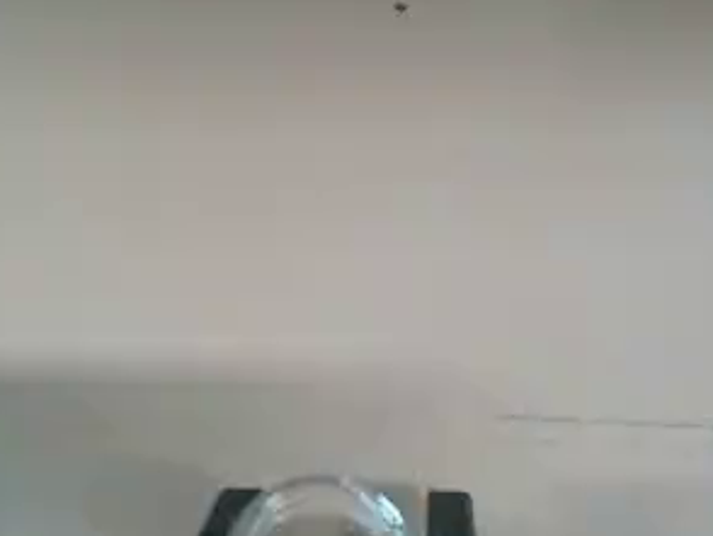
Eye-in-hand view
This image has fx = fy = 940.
The surface at (x=338, y=253) sits 0.216 m from the camera.
The distance between the lens and the surface at (x=389, y=374) is 0.201 m.
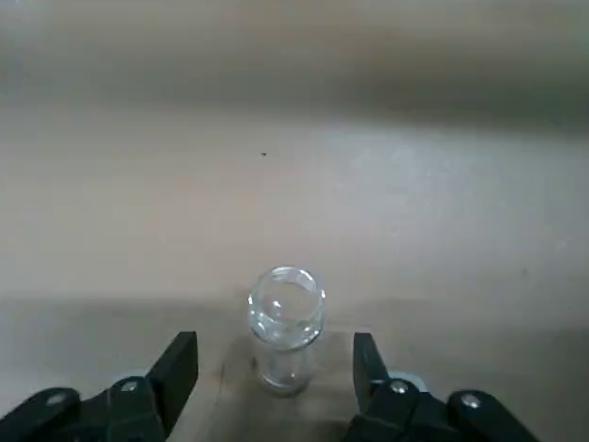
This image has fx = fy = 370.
The surface at (x=230, y=155) sits 0.245 m from the camera.
The distance between the lens and the surface at (x=120, y=423) is 0.079 m.
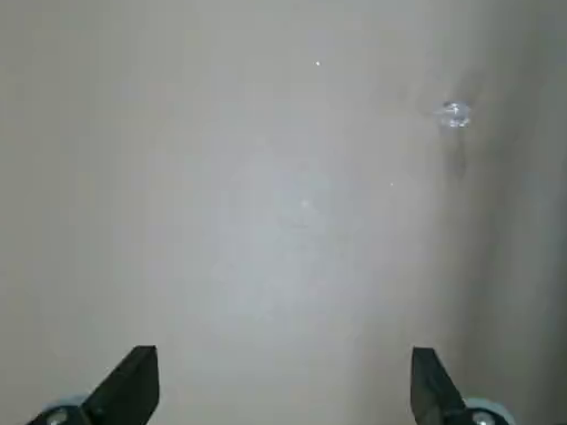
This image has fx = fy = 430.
The surface at (x=559, y=402) sits 0.536 m from the camera.
The distance between the lens and the surface at (x=260, y=53) is 0.541 m.
